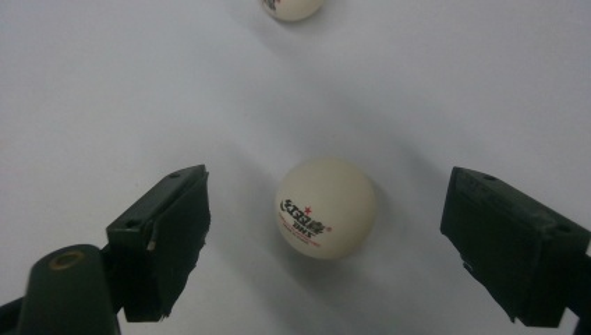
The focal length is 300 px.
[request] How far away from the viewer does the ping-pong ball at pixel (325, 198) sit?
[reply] Estimated at 0.106 metres.
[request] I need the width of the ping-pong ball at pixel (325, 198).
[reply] roughly 0.037 metres
